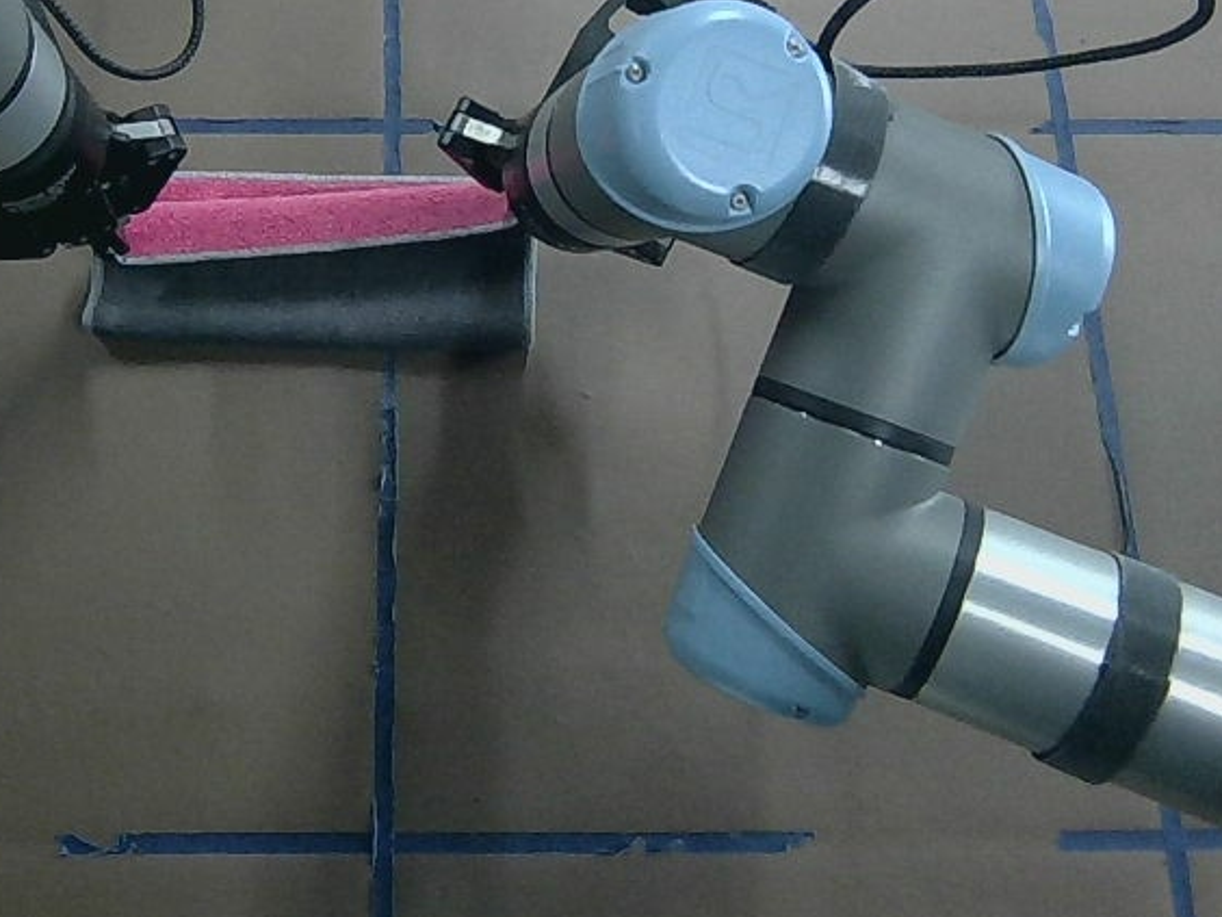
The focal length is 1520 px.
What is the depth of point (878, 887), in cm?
75.5
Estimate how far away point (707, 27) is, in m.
0.49
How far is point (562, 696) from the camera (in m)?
0.78
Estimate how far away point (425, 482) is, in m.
0.82
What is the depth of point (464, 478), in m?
0.82
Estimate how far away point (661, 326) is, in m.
0.85
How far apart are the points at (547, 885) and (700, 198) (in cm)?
41.0
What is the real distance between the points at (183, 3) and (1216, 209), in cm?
62.5
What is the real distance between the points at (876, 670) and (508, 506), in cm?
30.9
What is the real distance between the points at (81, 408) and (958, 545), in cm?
48.6
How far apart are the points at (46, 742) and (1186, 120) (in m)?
0.74
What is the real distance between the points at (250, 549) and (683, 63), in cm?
42.2
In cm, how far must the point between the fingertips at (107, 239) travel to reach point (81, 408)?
9.5
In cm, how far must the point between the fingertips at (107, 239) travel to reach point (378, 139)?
17.5
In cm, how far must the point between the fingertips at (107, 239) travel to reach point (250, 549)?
18.4
